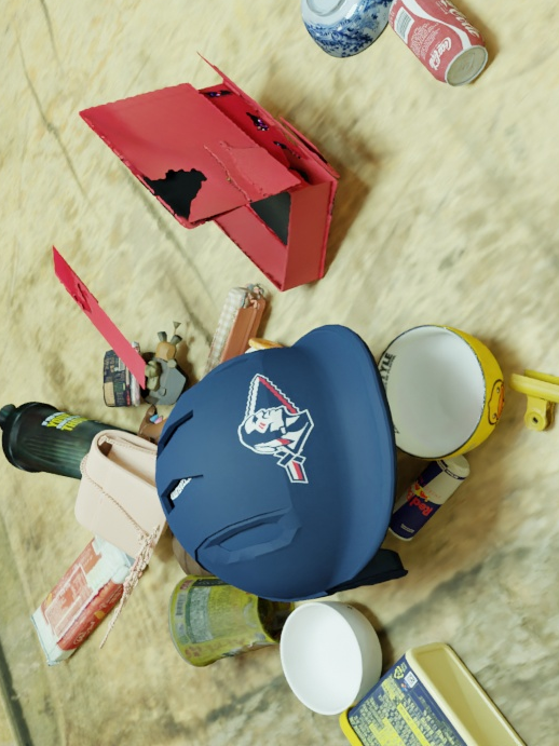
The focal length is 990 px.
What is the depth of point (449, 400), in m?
0.84
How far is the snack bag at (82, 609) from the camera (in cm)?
127.8
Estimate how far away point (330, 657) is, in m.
0.94
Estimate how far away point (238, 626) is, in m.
1.00
